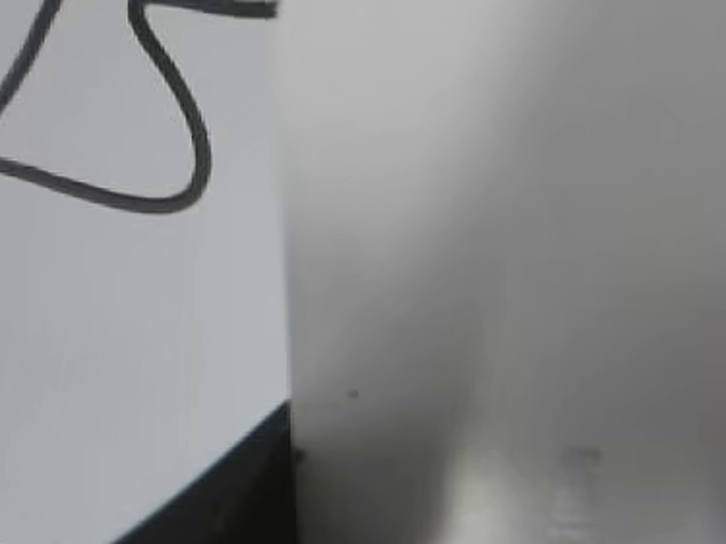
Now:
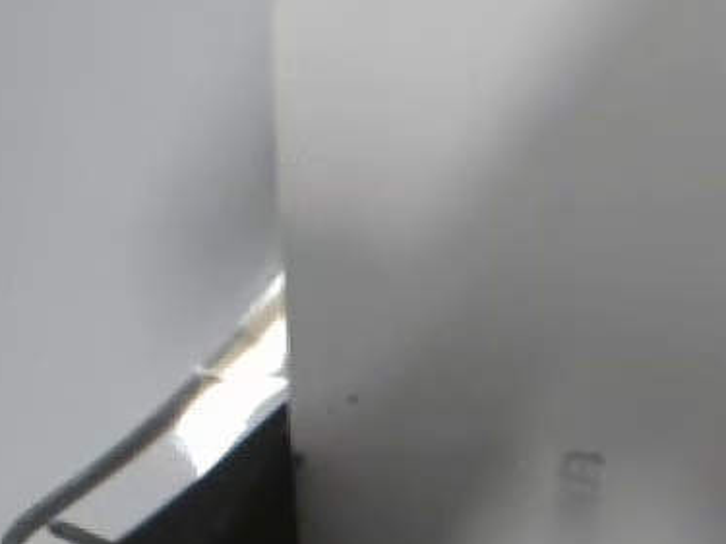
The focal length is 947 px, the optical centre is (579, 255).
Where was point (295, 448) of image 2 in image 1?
on the gripper
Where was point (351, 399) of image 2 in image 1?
moved
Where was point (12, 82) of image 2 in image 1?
out of view
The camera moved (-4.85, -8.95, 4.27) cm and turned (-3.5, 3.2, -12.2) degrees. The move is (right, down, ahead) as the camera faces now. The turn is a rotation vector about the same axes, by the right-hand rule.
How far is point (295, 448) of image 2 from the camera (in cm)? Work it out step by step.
Same point in image 1: it moves with the camera, so can't triangulate
Depth by eye ≈ 10.1 cm
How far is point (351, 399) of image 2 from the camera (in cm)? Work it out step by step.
Same point in image 1: it moved, so can't triangulate
Depth by eye ≈ 10.3 cm
